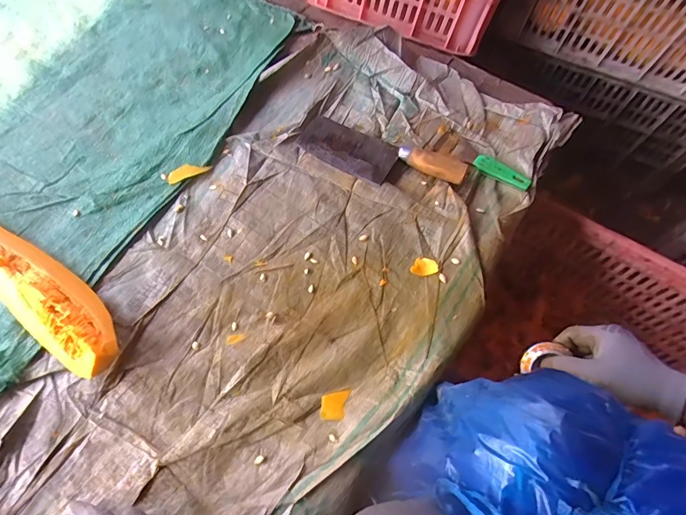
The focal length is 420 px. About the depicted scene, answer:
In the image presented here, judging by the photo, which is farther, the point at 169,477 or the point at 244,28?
the point at 244,28

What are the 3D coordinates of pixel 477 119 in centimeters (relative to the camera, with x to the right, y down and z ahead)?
(21.5, -22.0, 66.7)

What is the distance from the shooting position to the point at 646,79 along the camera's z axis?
0.910 meters

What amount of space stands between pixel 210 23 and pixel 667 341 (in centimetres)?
103.1

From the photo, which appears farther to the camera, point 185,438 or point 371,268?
point 371,268

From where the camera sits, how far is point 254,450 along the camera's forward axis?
440 millimetres

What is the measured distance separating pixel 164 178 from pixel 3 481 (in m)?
0.384

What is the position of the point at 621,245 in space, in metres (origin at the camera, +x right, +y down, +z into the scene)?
(0.450, -0.019, 0.675)

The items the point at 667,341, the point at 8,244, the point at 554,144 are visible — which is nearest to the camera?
the point at 8,244

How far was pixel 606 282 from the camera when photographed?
752 millimetres

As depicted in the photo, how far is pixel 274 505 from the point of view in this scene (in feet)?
1.324

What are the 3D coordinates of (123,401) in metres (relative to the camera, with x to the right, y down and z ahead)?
(-0.235, 0.154, 0.449)

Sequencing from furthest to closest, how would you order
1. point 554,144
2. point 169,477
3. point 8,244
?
point 554,144 > point 8,244 > point 169,477

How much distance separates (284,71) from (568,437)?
64.0 centimetres

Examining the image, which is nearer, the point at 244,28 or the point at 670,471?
the point at 670,471

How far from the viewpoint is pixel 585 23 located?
3.053 feet

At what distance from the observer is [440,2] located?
2.534 ft

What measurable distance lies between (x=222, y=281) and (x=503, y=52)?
80.5cm

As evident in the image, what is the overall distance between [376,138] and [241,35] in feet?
1.135

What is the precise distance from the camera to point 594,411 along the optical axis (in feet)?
1.047

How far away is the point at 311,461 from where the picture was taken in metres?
0.428

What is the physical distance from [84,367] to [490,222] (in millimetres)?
508

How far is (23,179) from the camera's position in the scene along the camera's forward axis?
0.586 m
